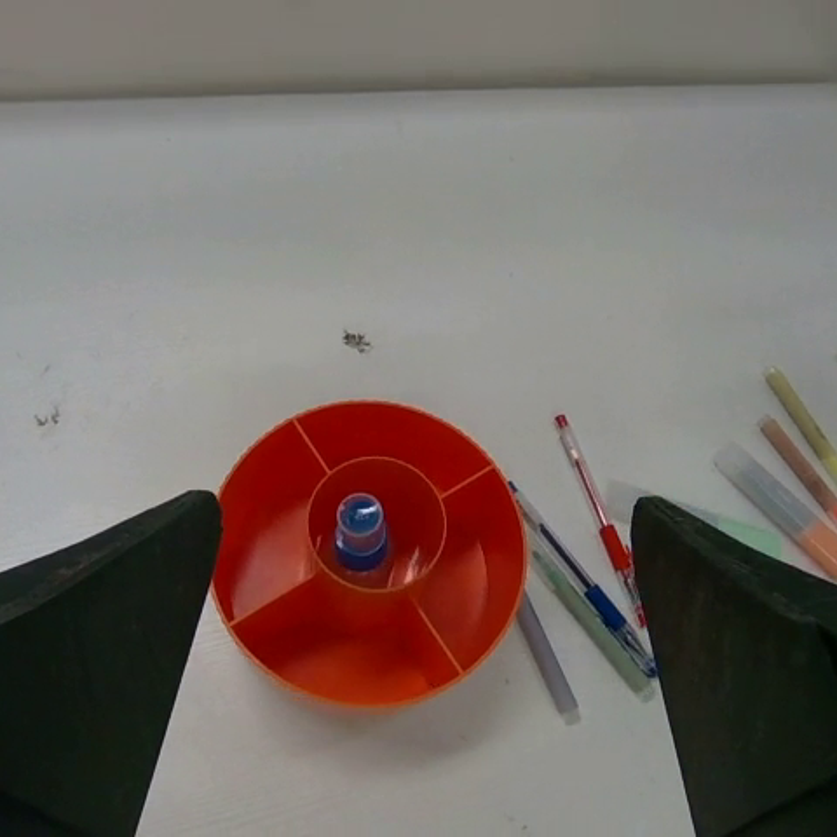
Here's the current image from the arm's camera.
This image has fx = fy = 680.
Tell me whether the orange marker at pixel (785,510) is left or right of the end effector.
The lateral correction needed for the orange marker at pixel (785,510) is to the right.

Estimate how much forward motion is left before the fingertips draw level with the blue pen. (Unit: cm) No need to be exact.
The forward offset of the blue pen from the gripper's fingertips along the tool axis is 9 cm.

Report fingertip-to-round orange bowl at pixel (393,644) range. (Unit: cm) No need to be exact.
The distance from the fingertips to the round orange bowl is 23 cm.

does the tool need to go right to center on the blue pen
Yep

